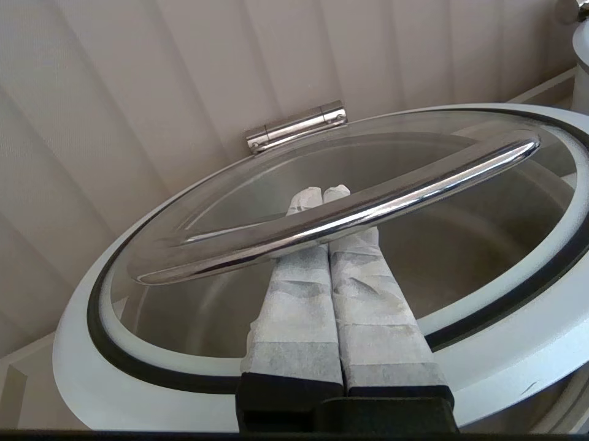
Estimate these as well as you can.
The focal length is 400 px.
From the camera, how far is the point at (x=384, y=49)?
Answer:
46.2 centimetres
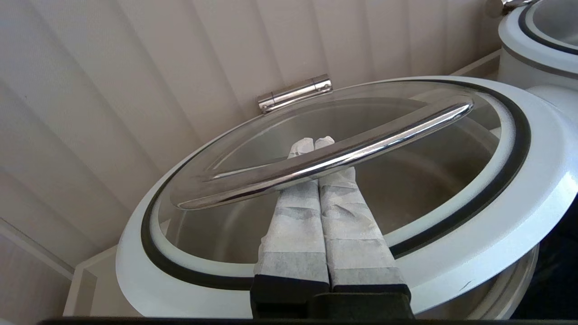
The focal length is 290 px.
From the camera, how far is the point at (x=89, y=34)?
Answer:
34.6 centimetres
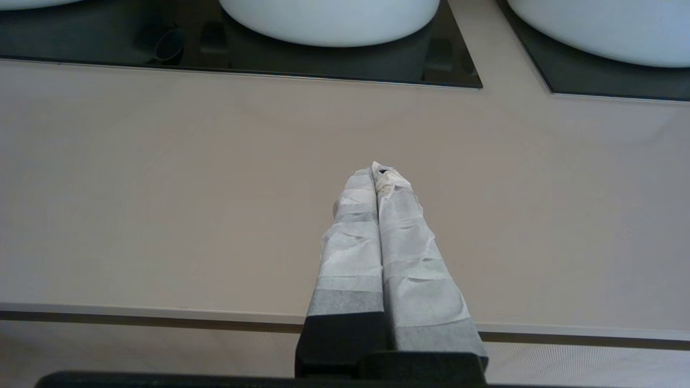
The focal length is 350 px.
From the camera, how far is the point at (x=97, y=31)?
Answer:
40.4 centimetres
